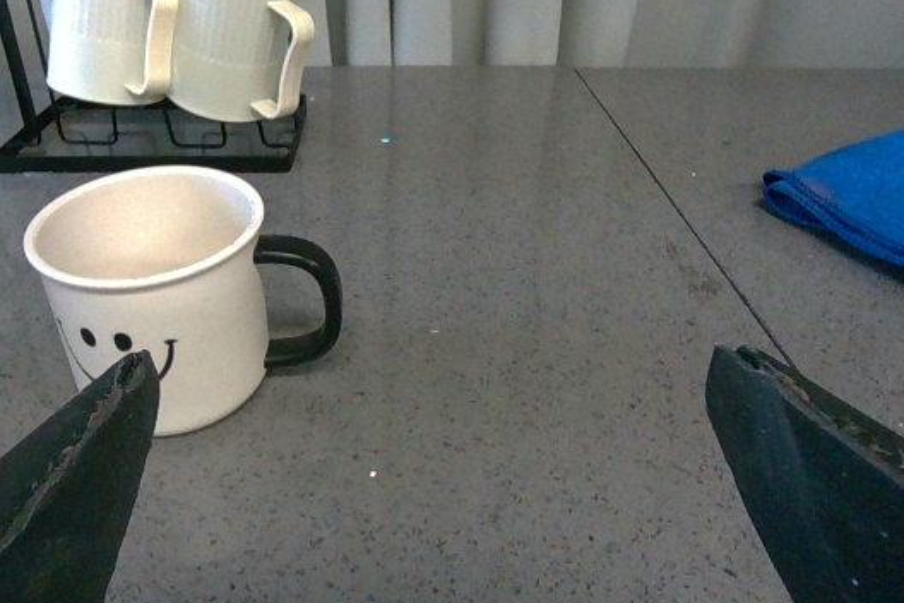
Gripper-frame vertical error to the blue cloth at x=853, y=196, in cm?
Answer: down 12.2
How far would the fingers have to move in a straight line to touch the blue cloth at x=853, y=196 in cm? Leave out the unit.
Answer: 41.4
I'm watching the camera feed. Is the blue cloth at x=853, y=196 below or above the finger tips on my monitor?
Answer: above
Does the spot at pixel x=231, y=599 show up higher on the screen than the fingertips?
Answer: no
